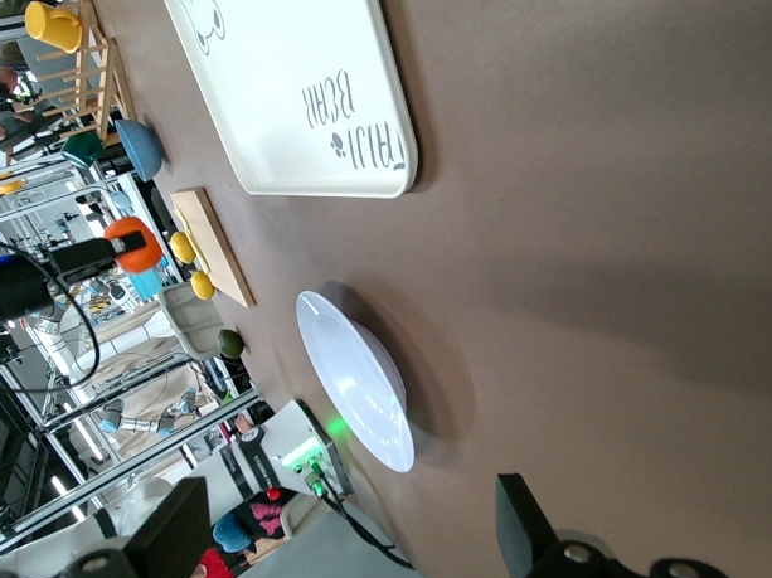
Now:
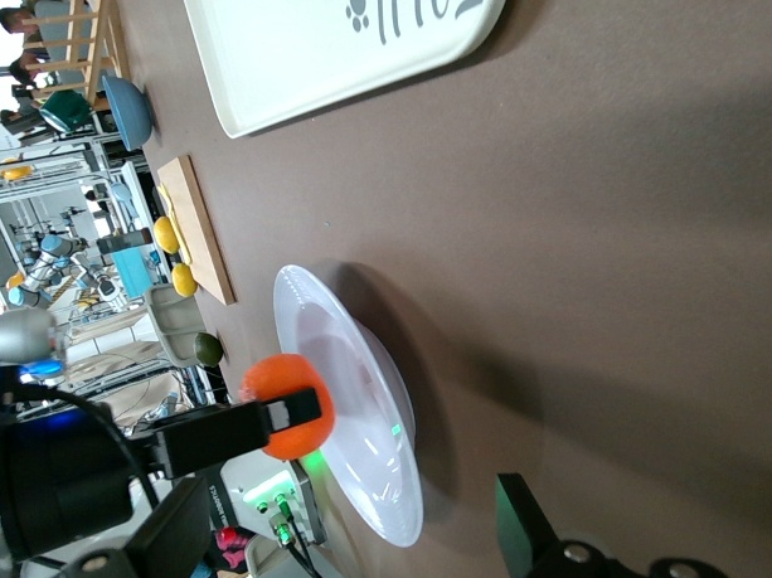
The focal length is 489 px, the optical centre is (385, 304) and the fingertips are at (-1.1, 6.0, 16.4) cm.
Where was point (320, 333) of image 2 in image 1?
[333, 334]
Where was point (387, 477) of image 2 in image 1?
[390, 428]
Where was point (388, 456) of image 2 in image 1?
[390, 413]
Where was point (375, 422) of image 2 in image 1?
[380, 392]
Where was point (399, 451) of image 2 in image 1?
[394, 408]
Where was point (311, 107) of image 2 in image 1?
[311, 194]
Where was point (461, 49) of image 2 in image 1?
[399, 194]
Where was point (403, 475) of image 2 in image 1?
[400, 425]
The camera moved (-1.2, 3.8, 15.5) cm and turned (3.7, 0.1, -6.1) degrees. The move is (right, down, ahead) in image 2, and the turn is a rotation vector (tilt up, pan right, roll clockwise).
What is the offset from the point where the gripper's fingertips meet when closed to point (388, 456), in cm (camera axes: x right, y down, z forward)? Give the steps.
In image 1: (390, 413)
Lens distortion: small
Without the rotation = (390, 413) rotated by (-3.7, -0.1, 6.1) degrees = (376, 446)
Disparity in x = 376 − 388 = -12 px
Pixels from centre = 376 − 385 = -9 px
Depth = (focal length × move right − pixels from centre × move ahead) / disparity = (489 × (-1.2) − (-9) × 15.5) / (-12) = (-586.8 − (-139.5)) / (-12) = -447.3 / (-12) = 37.3 cm
Right of the camera = (x − centre x) × depth / focal length = (388 − 385) × 37.3 / 489 = 0.2 cm
Down from the camera = (y − centre y) × depth / focal length = (456 − 304) × 37.3 / 489 = 11.6 cm
Offset = (right, down, depth) − fingertips = (0.2, 11.6, 37.3) − (-1.1, 6.0, 16.4) = (1.3, 5.6, 20.9) cm
Would the fingertips close on that exact spot? no
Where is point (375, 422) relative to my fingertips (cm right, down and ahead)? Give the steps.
In image 1: (380, 392)
Lens distortion: small
Without the rotation = (380, 392) rotated by (-3.7, -0.1, 6.1) degrees = (368, 424)
Disparity in x = 368 − 375 = -7 px, too small to triangulate
Depth ≈ 38.6 cm
Right of the camera = (x − centre x) × depth / focal length = (375 − 385) × 38.6 / 489 = -0.8 cm
Down from the camera = (y − centre y) × depth / focal length = (422 − 304) × 38.6 / 489 = 9.3 cm
Offset = (right, down, depth) − fingertips = (-0.8, 9.3, 38.6) − (-1.1, 6.0, 16.4) = (0.3, 3.3, 22.2) cm
Would the fingertips close on that exact spot? no
